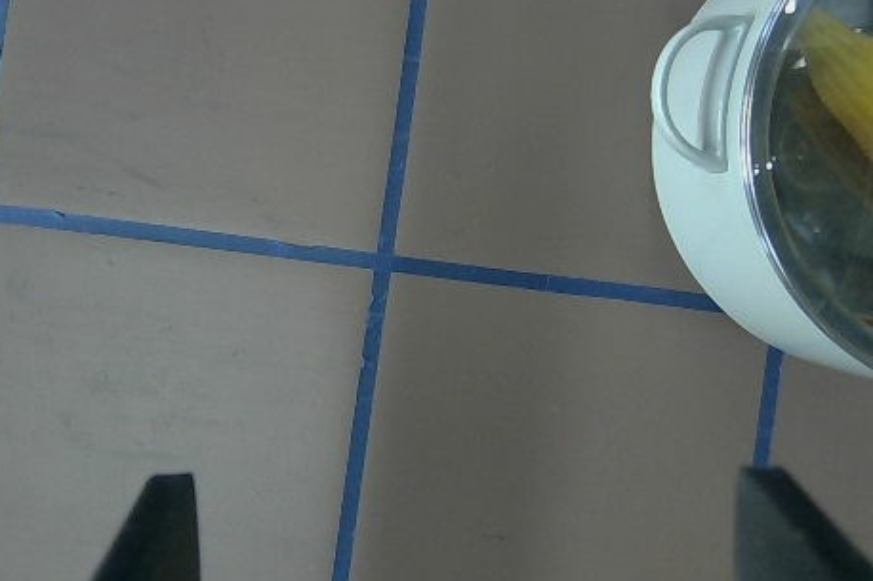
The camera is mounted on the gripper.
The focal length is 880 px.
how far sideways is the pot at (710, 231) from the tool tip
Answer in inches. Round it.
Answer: right 6
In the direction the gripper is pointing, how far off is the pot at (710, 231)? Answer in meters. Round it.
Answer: 0.28
